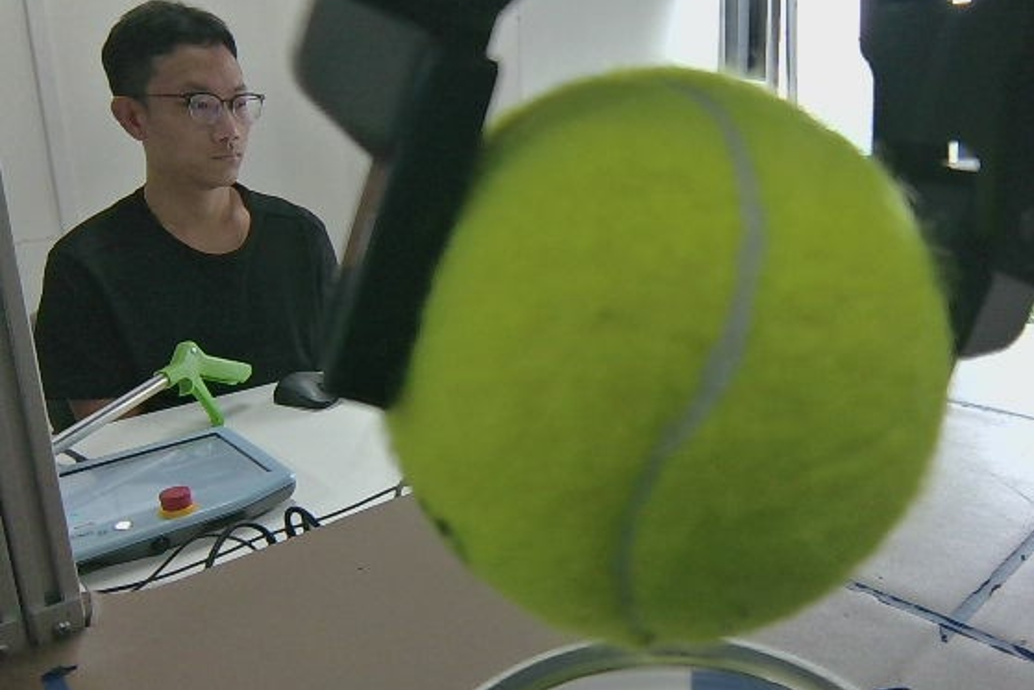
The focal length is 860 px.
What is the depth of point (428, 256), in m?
0.117
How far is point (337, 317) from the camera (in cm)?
12.3
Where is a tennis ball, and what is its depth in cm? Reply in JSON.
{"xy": [663, 420], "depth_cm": 11.3}
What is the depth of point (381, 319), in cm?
12.0
